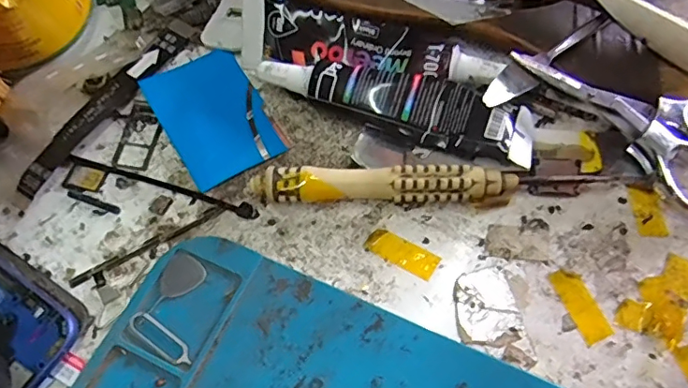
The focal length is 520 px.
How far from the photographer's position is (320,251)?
0.611 ft

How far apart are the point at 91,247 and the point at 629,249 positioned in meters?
0.192

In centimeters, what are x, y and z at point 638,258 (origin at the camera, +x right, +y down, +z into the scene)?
(10.2, 2.2, 17.5)

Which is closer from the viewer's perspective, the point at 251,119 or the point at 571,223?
the point at 571,223

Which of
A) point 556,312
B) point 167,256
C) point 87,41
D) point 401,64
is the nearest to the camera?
point 556,312

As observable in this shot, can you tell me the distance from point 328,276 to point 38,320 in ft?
0.323

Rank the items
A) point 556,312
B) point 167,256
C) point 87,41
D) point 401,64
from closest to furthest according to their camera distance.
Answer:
point 556,312 < point 167,256 < point 401,64 < point 87,41

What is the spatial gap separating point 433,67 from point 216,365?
13.3cm

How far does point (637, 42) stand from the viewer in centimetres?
20.2

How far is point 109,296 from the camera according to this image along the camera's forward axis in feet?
0.605

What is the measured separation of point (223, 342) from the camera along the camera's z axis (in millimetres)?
172

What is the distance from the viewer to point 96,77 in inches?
8.87

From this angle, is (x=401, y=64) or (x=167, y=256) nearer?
(x=167, y=256)

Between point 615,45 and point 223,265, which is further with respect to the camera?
point 615,45

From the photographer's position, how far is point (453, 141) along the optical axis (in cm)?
19.2

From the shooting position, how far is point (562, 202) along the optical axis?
186 millimetres

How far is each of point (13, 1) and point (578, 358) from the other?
0.767 feet

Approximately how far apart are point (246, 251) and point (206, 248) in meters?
0.014

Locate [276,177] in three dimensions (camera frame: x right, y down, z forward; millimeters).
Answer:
(-24, -6, 187)

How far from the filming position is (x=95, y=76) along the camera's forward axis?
0.742 ft

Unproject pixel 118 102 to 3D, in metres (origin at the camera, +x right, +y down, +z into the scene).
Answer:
(-0.092, -0.037, 0.221)

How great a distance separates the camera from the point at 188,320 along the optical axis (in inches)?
6.95

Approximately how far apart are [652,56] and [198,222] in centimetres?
18.4
